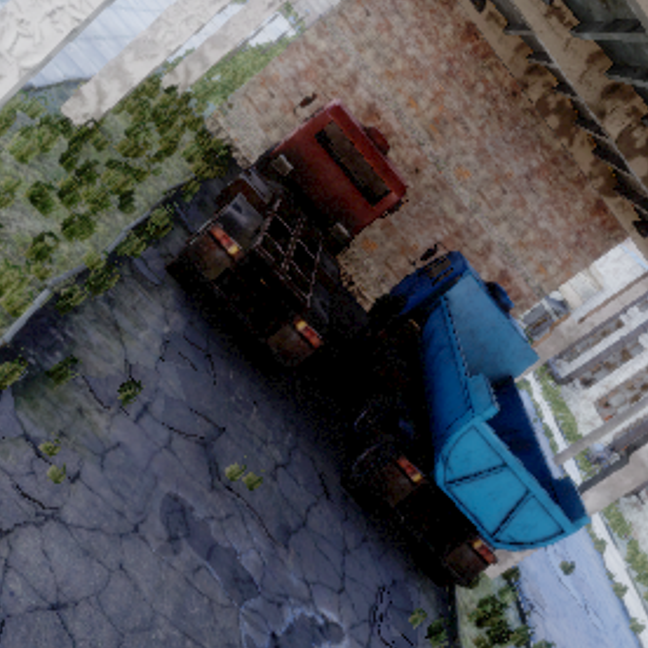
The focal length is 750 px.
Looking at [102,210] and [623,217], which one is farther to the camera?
[623,217]

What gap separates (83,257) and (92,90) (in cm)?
438

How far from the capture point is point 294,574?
10779 millimetres

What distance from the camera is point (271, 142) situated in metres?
21.5

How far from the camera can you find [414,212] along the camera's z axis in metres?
22.1

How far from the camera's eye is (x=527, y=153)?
21198mm

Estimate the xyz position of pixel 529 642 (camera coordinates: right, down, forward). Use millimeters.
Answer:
(4468, 6724, 16499)

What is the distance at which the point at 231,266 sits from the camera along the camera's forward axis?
1270 centimetres

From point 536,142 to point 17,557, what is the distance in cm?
1810

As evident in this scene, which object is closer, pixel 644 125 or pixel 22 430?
pixel 22 430

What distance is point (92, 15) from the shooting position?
7.68 m

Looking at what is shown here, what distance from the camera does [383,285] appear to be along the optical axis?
23.0m

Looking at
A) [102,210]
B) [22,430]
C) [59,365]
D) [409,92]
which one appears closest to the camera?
[22,430]

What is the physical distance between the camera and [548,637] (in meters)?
18.1

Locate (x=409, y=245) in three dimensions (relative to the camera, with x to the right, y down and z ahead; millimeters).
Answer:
(2655, -2479, 22446)

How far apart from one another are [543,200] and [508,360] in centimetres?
623

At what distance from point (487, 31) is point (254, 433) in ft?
42.7

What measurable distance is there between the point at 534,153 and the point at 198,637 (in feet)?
55.6

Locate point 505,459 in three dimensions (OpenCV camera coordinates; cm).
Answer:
(303, 215, 1239)

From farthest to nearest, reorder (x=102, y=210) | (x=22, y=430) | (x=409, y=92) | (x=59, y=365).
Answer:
(x=409, y=92) > (x=102, y=210) > (x=59, y=365) > (x=22, y=430)

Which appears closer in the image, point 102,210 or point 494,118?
point 102,210

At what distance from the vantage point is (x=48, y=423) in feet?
28.0

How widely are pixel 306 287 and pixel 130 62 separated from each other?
5.18 meters
